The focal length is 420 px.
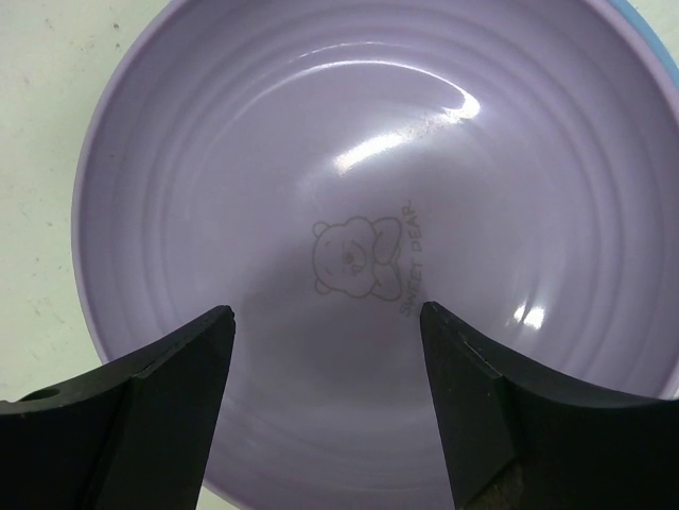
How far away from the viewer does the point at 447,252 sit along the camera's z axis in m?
0.15

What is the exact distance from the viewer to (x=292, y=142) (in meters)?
0.15

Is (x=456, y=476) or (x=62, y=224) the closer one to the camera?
(x=456, y=476)

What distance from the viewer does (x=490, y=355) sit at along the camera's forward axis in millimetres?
93

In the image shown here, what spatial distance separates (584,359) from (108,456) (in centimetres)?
14.3

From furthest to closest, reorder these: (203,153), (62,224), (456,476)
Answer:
(62,224), (203,153), (456,476)

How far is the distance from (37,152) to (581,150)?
21.5 cm

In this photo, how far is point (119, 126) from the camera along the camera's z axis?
144 millimetres

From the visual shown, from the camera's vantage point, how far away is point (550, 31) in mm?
117

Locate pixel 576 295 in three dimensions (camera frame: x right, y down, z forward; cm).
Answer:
(8.0, 1.3, 14.2)

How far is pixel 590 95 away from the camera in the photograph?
0.399 ft

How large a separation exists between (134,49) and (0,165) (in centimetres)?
10.6

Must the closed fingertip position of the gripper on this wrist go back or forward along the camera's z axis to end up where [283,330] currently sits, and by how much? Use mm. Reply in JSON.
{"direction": "forward", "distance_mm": 20}

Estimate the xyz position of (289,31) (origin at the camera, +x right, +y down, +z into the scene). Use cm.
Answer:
(-1.7, -7.2, 13.3)

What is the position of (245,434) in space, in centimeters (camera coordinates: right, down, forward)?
(-4.0, 7.4, 17.6)

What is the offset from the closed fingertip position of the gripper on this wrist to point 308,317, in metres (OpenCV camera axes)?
(-0.008, 0.004, 0.017)

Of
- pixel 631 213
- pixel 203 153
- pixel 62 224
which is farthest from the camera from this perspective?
pixel 62 224

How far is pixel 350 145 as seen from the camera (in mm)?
148

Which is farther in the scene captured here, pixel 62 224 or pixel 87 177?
pixel 62 224

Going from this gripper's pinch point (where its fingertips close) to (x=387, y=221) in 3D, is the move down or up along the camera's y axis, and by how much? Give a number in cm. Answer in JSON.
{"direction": "up", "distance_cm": 3.2}

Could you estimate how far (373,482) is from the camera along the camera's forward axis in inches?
6.55

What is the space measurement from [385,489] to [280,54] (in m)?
0.16

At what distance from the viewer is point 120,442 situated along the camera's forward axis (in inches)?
2.91

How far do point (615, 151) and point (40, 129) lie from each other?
0.721ft

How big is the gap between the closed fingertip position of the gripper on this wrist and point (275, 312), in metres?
0.03

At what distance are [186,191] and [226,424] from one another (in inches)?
3.81
